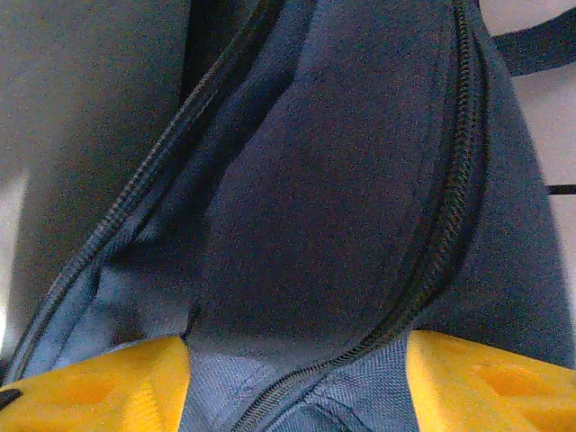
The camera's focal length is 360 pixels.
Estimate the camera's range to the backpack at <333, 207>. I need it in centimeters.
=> About 8.6cm.
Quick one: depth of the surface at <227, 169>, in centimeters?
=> About 9.1cm.
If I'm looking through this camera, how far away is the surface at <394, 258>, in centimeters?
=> About 8.3cm.
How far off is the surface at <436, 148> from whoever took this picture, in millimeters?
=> About 83mm.
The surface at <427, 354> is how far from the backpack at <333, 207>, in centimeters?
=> About 4.0cm.
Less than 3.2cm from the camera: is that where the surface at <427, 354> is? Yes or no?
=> No.
